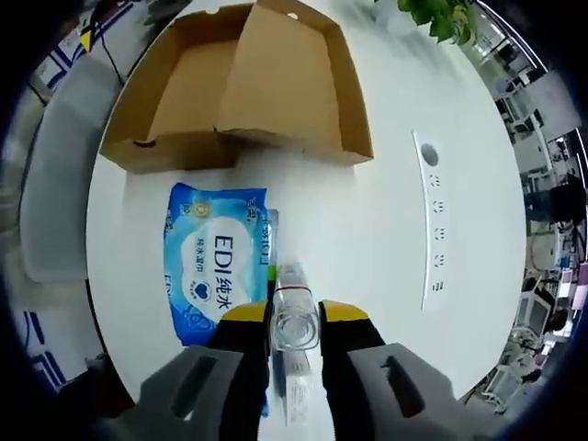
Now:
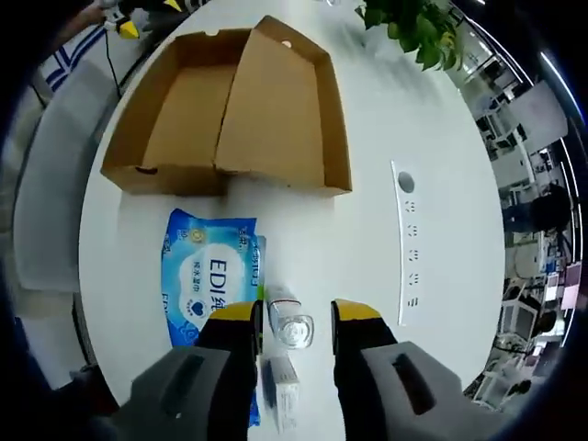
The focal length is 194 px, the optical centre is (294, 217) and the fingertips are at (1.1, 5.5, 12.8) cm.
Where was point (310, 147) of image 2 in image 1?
[324, 112]
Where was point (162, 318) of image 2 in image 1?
[164, 302]
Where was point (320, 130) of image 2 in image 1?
[334, 97]
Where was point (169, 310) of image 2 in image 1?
[172, 293]
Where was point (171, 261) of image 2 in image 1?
[173, 239]
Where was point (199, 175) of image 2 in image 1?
[204, 146]
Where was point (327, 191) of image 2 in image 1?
[346, 158]
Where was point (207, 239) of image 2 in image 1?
[212, 213]
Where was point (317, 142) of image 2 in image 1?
[332, 108]
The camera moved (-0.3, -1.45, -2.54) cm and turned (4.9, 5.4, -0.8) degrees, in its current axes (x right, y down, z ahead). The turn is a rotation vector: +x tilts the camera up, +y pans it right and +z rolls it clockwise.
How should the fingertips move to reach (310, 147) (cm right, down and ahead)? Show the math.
Match in image 1: (324, 112)
Lens distortion: too large to triangulate
Depth by eye ≈ 25.5 cm
Right of the camera ≈ 2.1 cm
Down from the camera ≈ -9.6 cm
From the fingertips = (right, down, depth) - fingertips = (2.1, -9.6, 25.5) - (1.1, 5.5, 12.8) = (1.0, -15.1, 12.7) cm
Would closing now pinch that exact spot? no
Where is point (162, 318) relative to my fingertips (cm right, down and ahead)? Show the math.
Match in image 1: (164, 302)
Lens distortion: too large to triangulate
Depth by eye ≈ 19.4 cm
Right of the camera ≈ -18.3 cm
Down from the camera ≈ 14.0 cm
From the fingertips = (right, down, depth) - fingertips = (-18.3, 14.0, 19.4) - (1.1, 5.5, 12.8) = (-19.4, 8.5, 6.6) cm
Would closing now pinch that exact spot? no
